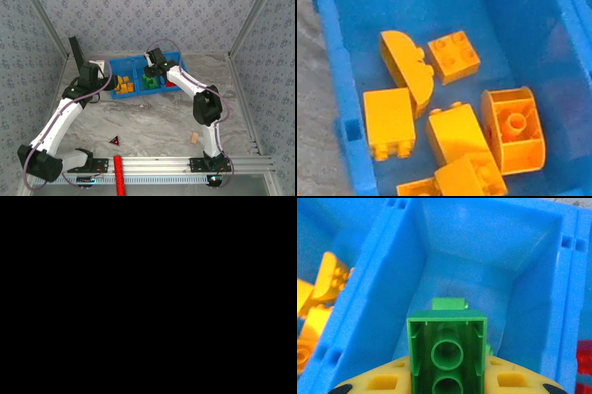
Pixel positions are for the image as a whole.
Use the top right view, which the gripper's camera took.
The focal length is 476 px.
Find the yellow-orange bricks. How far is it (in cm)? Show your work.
Position in the image: (453, 143)
Opposite edges: (435, 146), (479, 128)
Span in pixels = sqrt((479 - 435)^2 + (146 - 128)^2) = 48 px
Physical span ≈ 3.4 cm
Depth = focal length * physical span / span in pixels = 476 * 3.4 / 48 = 33.7 cm
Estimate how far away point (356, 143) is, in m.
0.238
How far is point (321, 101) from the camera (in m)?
0.359
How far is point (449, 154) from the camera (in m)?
0.324
